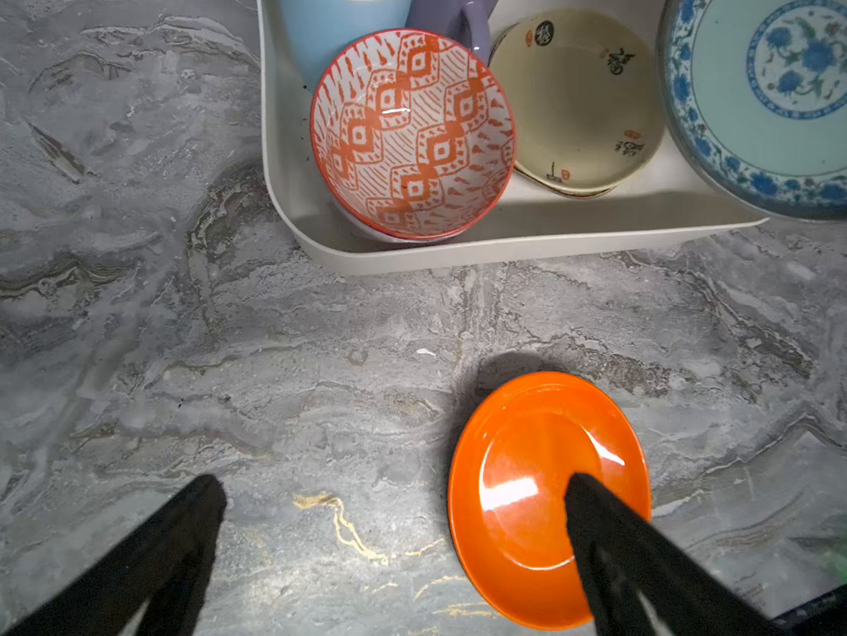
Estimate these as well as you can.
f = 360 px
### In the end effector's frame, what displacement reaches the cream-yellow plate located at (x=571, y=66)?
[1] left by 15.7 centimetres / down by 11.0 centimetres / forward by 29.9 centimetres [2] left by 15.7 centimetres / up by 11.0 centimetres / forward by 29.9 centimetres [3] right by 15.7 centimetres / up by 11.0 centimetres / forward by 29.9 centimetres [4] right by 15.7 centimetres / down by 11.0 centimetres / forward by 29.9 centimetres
[3] right by 15.7 centimetres / up by 11.0 centimetres / forward by 29.9 centimetres

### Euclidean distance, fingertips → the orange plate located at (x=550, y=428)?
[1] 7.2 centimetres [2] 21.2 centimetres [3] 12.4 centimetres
[2] 21.2 centimetres

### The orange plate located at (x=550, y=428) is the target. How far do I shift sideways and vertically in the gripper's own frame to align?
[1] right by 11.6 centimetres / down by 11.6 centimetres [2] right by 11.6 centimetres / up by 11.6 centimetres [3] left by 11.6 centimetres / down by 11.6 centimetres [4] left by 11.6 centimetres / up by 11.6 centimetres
[1] right by 11.6 centimetres / down by 11.6 centimetres

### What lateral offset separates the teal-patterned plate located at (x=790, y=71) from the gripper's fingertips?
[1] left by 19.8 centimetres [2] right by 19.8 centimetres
[2] right by 19.8 centimetres

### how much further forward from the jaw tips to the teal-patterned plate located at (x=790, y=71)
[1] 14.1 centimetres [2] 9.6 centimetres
[1] 14.1 centimetres

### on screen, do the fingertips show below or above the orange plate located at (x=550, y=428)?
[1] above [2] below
[2] below

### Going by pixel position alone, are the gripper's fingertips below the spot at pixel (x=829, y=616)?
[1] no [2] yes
[1] no

